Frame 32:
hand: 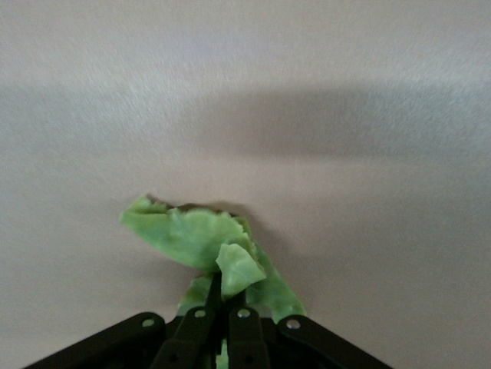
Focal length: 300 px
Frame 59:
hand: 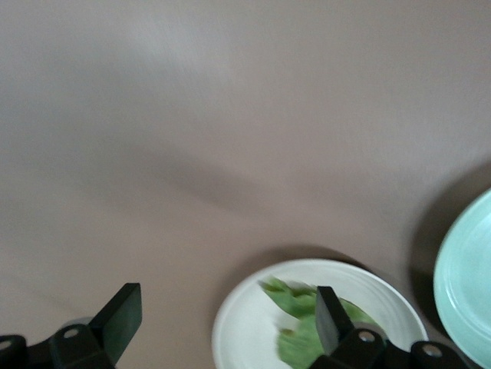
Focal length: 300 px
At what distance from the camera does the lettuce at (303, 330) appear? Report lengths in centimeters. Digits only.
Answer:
28.7
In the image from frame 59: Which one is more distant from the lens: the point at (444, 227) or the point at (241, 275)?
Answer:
point at (241, 275)
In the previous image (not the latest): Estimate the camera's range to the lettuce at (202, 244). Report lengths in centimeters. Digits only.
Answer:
14.7
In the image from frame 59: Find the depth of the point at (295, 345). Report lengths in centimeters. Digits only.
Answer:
29.7
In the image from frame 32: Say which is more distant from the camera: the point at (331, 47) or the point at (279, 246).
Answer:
point at (279, 246)
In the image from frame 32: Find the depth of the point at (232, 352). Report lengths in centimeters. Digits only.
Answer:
9.1
